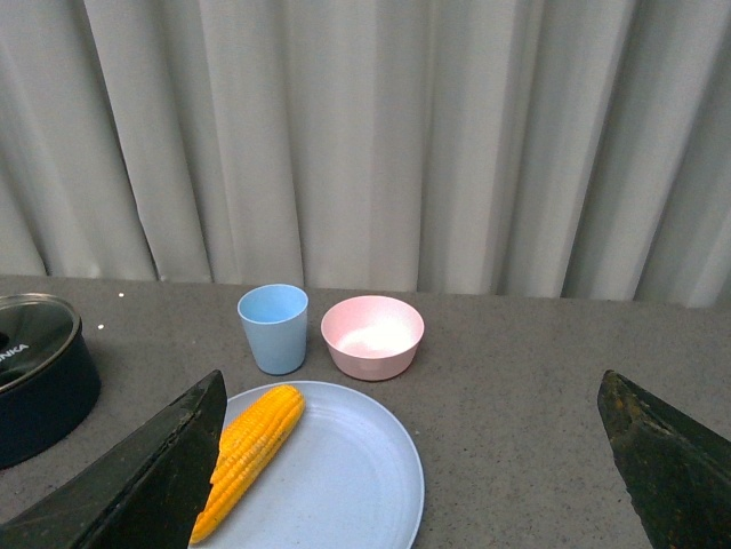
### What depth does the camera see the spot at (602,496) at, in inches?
Maybe 15.3 inches.

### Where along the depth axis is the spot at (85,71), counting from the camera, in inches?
21.8 inches, roughly.

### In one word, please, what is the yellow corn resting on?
Plate

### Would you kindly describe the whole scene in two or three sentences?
A grey tabletop holds a light-coloured plate with a yellow ear of corn, along with a blue cup, a pink bowl and a dark pot with a lid at the left edge. A pale grey curtain hangs behind the table. Two dark gripper fingers reach in from the lower left and right.

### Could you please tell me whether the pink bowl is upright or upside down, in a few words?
It is upright.

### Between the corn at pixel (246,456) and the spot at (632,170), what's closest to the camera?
Should be the corn at pixel (246,456).

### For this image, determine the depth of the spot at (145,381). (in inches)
The depth is 20.4 inches.

